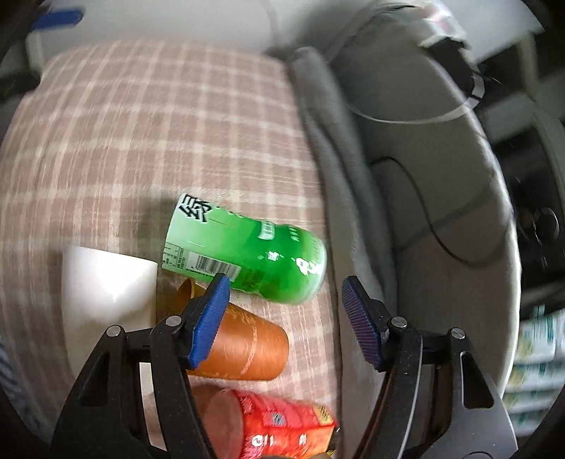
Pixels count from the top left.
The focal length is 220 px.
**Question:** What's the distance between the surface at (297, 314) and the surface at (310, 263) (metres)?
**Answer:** around 0.084 metres

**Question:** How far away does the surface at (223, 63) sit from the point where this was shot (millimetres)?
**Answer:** around 243 millimetres

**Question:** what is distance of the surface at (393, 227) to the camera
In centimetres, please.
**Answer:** around 22.8 centimetres

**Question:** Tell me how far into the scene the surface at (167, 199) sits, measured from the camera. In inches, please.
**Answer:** around 6.8 inches

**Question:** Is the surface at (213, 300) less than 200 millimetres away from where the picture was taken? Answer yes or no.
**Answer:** yes

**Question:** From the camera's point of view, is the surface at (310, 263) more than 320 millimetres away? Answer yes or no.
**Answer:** no

